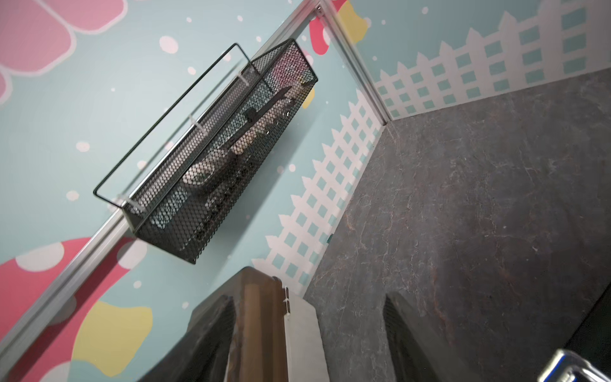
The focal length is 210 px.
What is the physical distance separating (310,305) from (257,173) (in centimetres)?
33.0

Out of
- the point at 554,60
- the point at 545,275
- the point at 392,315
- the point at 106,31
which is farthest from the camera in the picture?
the point at 554,60

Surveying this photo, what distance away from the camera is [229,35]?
0.482 metres

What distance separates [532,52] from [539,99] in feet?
0.364

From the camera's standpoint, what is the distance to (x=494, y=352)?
11.36 inches

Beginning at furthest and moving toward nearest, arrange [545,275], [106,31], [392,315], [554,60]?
[554,60] → [106,31] → [545,275] → [392,315]

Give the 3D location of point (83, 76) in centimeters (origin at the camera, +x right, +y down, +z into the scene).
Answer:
(-36.6, -17.7, 35.5)

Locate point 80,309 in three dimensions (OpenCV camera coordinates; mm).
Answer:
(-369, 182, 362)

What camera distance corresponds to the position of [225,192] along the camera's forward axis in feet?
1.034

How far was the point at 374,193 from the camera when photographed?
60.9 centimetres

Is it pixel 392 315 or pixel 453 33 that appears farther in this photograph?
pixel 453 33

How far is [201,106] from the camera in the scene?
1.483 feet

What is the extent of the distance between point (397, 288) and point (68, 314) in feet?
1.846

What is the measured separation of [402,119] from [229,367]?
29.81 inches

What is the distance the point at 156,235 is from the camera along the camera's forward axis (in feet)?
0.862

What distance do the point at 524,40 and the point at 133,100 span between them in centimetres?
81.5

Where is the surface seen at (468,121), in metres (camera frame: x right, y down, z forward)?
(0.417, -0.166, 0.537)

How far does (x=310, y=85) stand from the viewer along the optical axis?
0.404 m

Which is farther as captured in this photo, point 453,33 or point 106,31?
point 453,33

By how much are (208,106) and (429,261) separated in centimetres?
51.2

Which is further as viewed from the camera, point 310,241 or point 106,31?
point 310,241

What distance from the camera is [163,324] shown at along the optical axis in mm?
429

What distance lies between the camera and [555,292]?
0.282 metres
